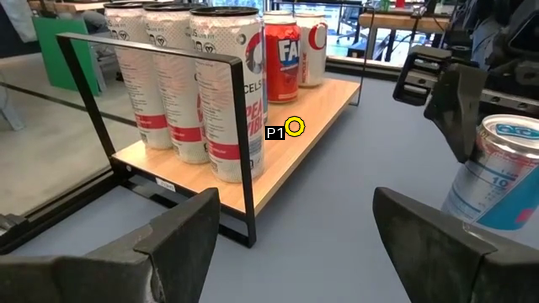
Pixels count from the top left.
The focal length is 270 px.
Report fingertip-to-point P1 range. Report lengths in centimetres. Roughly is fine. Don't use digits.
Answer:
Twenty-nine centimetres.
